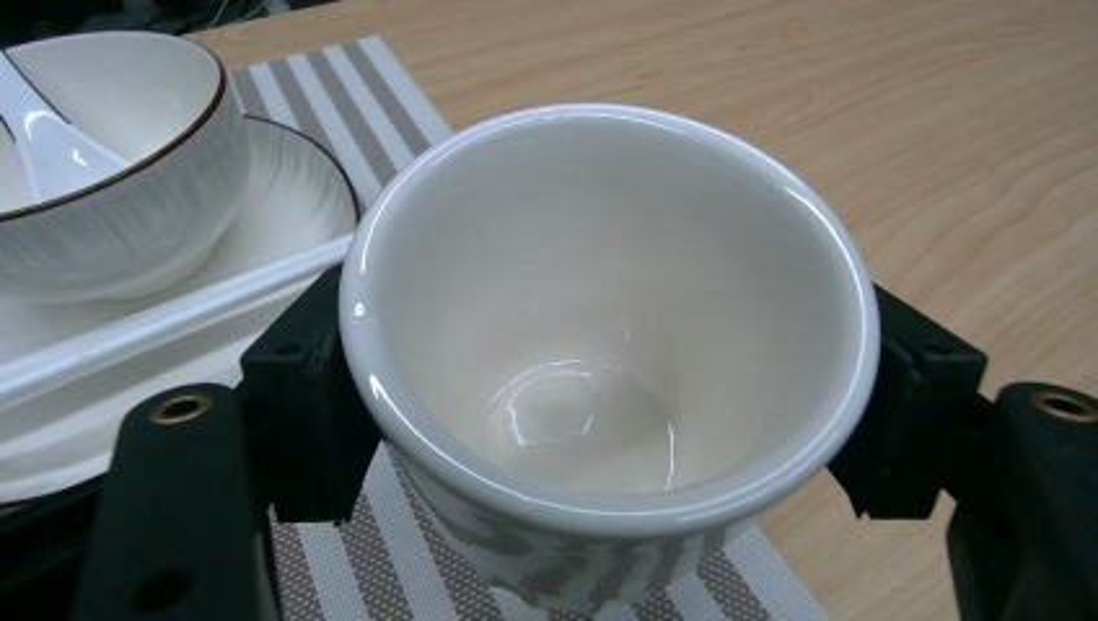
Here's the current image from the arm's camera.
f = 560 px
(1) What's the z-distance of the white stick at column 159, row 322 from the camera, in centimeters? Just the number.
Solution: 17.8
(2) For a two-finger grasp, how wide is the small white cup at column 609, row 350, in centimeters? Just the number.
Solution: 7.3
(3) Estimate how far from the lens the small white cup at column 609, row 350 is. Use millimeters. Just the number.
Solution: 130
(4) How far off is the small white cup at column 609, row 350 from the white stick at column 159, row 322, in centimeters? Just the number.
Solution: 14.6
